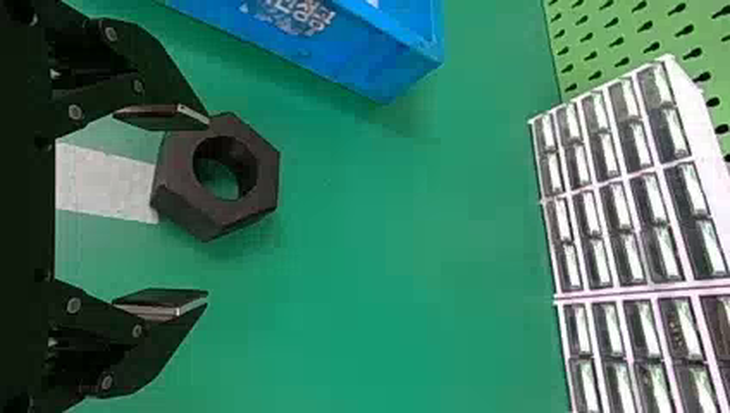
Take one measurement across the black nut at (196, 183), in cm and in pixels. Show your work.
Actual size ≈ 9.8 cm
Edge pixels: (151, 200), (278, 154)
Size in the image = √((278 − 151)² + (200 − 154)²) = 135 px
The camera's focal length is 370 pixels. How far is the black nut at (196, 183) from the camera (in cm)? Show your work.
Depth = focal length × actual size / size in the image = 370 × 9.8 / 135 = 26.9 cm
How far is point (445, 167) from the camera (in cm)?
51.5
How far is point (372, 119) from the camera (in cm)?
45.5
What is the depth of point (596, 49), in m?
0.773
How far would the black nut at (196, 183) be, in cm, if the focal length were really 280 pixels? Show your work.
Depth = focal length × actual size / size in the image = 280 × 9.8 / 135 = 20.3 cm
